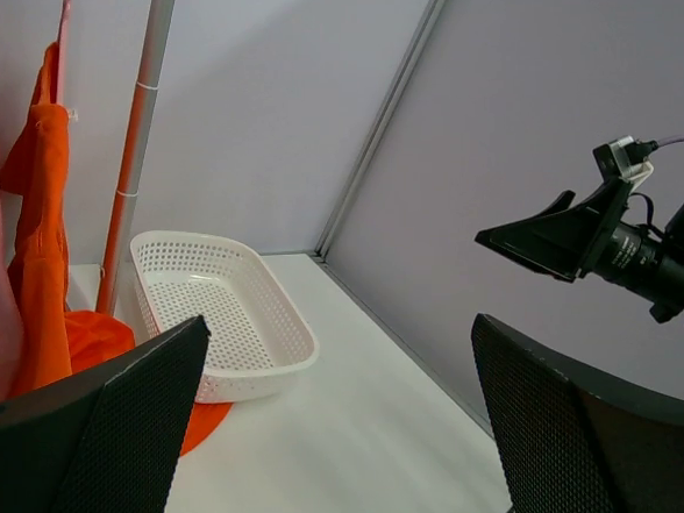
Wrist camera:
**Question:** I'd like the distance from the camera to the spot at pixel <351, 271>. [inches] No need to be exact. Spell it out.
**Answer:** forty-seven inches

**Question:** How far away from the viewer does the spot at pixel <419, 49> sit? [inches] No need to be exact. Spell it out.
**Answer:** forty inches

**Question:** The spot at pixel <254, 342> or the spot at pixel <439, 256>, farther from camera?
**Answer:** the spot at pixel <439, 256>

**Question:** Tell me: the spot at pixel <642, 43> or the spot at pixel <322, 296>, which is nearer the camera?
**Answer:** the spot at pixel <642, 43>

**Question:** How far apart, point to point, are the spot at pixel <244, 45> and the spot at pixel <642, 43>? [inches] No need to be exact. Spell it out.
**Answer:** twenty-six inches

